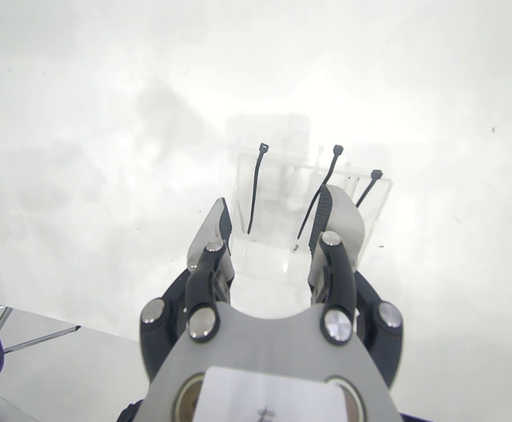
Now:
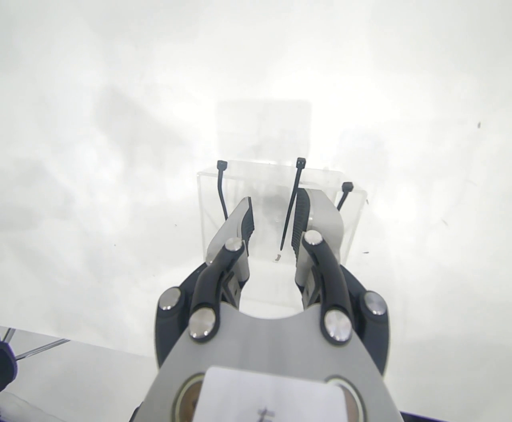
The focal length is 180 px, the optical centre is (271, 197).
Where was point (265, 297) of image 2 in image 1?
[279, 288]
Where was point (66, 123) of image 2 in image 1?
[109, 109]
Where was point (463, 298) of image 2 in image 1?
[471, 296]
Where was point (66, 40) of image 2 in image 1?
[119, 33]
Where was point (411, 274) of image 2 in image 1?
[422, 270]
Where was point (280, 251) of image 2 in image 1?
[297, 240]
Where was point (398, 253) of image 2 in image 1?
[411, 248]
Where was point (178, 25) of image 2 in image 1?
[225, 28]
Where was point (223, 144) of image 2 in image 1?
[254, 136]
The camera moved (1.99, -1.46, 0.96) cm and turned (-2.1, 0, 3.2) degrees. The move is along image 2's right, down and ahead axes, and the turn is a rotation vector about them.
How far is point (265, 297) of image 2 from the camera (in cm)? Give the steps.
In image 1: (279, 288)
Lens distortion: small
With the camera's turn undone = (279, 288) rotated by (2.1, 0, -3.2) degrees = (284, 279)
Disparity in x = 284 − 265 = 19 px
Pixels from centre = 284 − 271 = 13 px
Depth = (focal length × move right − pixels from centre × move ahead) ÷ disparity = (180 × 1.99 − 13 × 0.96) ÷ 19 = (358.2 − 12.48) ÷ 19 = 345.72 ÷ 19 = 18.2 cm
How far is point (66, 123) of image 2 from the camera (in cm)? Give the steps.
In image 1: (109, 109)
Lens distortion: small
With the camera's turn undone = (109, 109) rotated by (2.1, 0, -3.2) degrees = (101, 110)
Disparity in x = 101 − 66 = 35 px
Pixels from centre = 101 − 271 = -170 px
Depth = (focal length × move right − pixels from centre × move ahead) ÷ disparity = (180 × 1.99 − (-170) × 0.96) ÷ 35 = (358.2 − (-163.2)) ÷ 35 = 521.4 ÷ 35 = 14.9 cm
